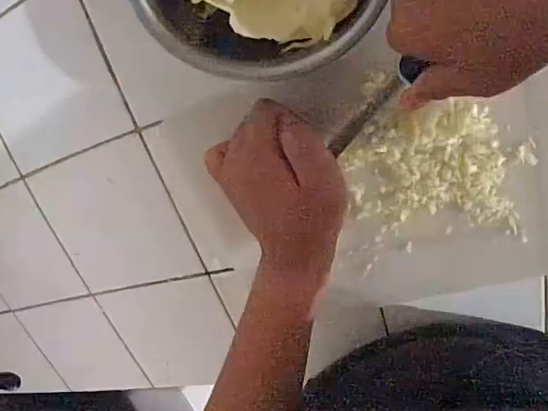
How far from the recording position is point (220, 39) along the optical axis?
12.00 inches

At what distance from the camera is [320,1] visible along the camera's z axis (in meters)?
0.288

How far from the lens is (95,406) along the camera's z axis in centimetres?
86.5

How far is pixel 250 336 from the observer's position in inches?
14.50

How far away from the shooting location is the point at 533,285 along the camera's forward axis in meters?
0.410

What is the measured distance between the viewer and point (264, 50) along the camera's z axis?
0.302m

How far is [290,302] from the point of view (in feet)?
1.198

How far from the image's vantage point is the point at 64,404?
84.4cm
